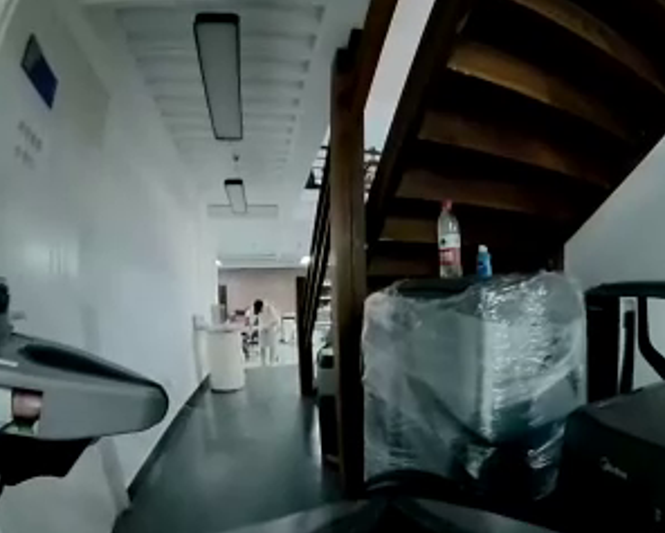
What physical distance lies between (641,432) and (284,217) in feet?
17.36

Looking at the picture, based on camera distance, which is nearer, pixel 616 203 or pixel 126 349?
pixel 616 203

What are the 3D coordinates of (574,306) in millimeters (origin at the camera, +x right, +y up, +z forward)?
(658, -91, 784)

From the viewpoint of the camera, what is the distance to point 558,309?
76.0 cm

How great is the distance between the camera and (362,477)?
1457 millimetres

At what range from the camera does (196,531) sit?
124.8cm

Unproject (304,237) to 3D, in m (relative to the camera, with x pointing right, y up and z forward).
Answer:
(-0.441, 0.460, 5.428)

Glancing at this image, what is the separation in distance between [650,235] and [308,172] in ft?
11.62

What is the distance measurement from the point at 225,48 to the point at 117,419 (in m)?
2.00

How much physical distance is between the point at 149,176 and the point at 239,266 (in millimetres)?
2806

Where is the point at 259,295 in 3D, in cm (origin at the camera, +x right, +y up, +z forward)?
(-113.7, -43.6, 529.7)

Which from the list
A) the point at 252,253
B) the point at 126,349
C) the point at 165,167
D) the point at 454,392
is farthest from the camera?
the point at 252,253

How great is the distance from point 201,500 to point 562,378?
1811 mm

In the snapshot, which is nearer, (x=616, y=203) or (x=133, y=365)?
(x=616, y=203)

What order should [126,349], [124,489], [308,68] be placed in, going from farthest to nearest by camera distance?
[308,68] > [126,349] > [124,489]

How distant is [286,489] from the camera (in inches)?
64.15

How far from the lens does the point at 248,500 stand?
1.52 m

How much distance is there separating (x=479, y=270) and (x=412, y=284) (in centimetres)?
30.4

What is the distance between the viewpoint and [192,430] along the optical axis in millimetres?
2577

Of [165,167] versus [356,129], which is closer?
[356,129]

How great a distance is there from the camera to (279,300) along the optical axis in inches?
209.59

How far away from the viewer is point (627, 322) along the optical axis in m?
0.96

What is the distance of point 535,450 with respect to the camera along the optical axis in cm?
68.4
